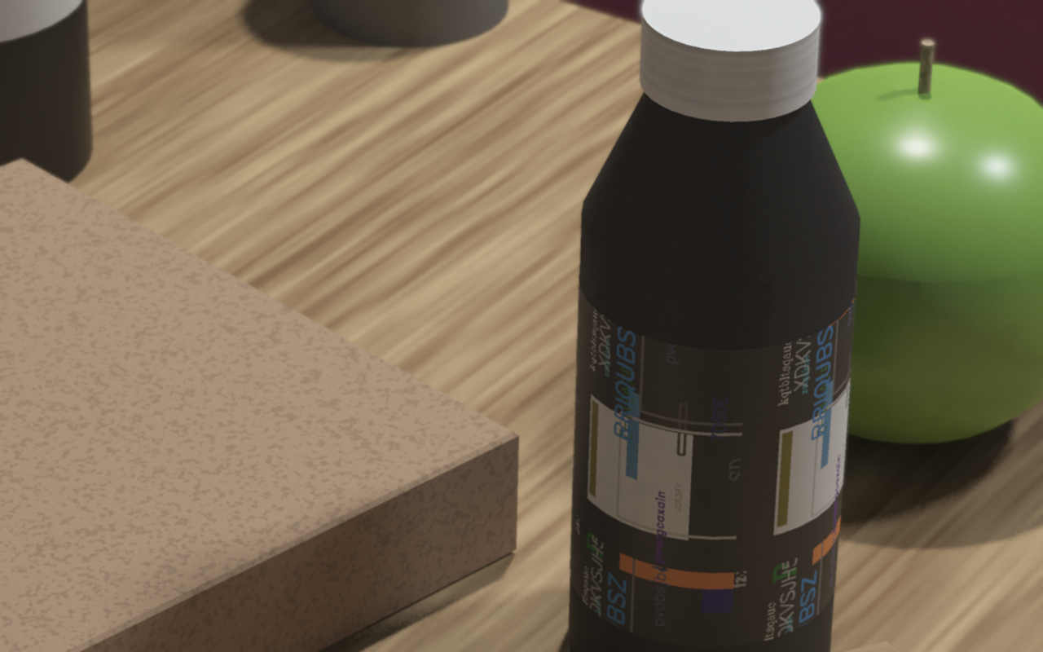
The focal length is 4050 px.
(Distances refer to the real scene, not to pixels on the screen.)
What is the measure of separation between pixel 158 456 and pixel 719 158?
13.1 centimetres

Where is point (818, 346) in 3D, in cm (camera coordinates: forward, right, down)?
(69.1, 5.1, 0.4)

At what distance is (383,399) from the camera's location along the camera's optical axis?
76.2cm

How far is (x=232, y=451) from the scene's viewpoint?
2.443 feet

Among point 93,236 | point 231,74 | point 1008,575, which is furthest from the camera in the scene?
point 231,74

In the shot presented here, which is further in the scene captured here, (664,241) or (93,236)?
(93,236)

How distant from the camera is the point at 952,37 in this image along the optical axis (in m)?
1.342

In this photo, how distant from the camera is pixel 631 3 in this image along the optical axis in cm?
141.0

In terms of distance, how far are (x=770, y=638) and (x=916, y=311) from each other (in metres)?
0.079

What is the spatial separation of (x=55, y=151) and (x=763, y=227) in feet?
0.824

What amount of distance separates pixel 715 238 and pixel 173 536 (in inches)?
4.57

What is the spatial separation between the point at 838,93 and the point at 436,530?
0.389 feet

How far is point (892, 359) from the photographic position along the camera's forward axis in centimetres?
76.6

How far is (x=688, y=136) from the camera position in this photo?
0.676 metres

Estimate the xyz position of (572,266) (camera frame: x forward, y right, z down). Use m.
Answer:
(0.863, 0.011, -0.013)

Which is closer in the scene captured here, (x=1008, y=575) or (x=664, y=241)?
(x=664, y=241)

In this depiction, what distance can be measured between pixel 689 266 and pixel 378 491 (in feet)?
0.287

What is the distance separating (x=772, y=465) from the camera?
27.46 inches

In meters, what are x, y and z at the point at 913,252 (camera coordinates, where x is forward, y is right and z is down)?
(0.759, 0.073, -0.014)

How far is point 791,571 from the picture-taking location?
2.334ft

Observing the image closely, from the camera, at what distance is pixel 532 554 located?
76.6 cm

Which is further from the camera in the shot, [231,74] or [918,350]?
[231,74]

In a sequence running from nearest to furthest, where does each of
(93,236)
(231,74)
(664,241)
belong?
1. (664,241)
2. (93,236)
3. (231,74)
